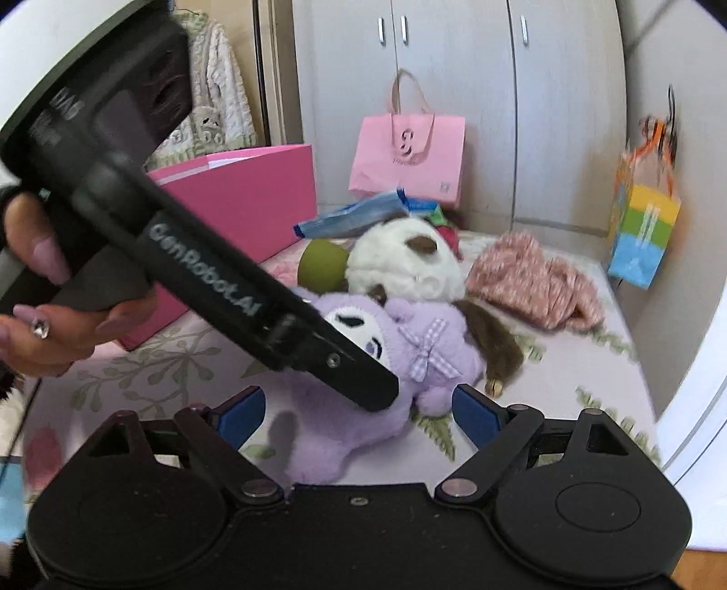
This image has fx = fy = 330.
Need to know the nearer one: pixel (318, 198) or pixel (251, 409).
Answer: pixel (251, 409)
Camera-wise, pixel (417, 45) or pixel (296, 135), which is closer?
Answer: pixel (417, 45)
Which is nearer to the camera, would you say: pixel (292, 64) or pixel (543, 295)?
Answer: pixel (543, 295)
